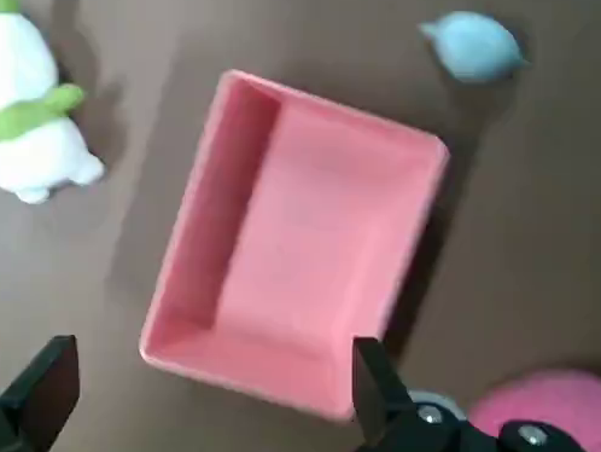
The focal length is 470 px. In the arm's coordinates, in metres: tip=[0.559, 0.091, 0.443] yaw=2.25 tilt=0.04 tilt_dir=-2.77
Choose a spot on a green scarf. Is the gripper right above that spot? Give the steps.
Green scarf: at (21, 117)
Going straight down, the gripper lands at: (234, 195)
Gap right in the image ≈ -0.223 m
Gap up in the image ≈ 0.093 m
Image right, in the arm's axes = (cos(yaw), sin(yaw)) = (cos(2.25), sin(2.25)) = (-0.628, 0.778)
Image up, in the arm's axes = (-sin(yaw), cos(yaw)) = (-0.778, -0.628)
Move = gap right × image right + gap up × image up = -0.223 × (-0.628, 0.778) + 0.093 × (-0.778, -0.628) = (0.068, -0.232) m
Goal = tip + move = (0.559, 0.091) + (0.068, -0.232) = (0.627, -0.141) m
Distance to move = √(0.068² + (-0.232)²) = 0.242 m
Lined up (within 0.02 m)? 0.242 ≥ 0.02, so no
